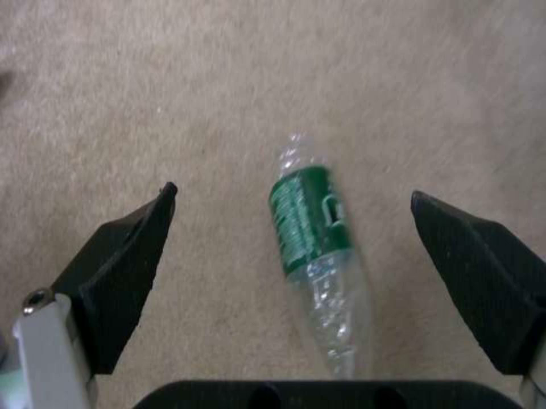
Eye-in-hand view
Query: For this image, is the camera closer to point [446, 152] or not, when compared with the green-labelled bottle at [310, 227]?
Result: no
Query: Which one is closer to the lens, point [385, 364] or point [402, 197], in this image?
Result: point [385, 364]
Query: how about point [307, 296], is it farther than 13in from the camera
Result: no
Query: Distance of point [504, 118] from the lens? Answer in inches. A rough figure will do. Leave out the unit.
Result: 10
Query: Does the camera see point [265, 59] at a greater distance than point [358, 203]?
Result: yes
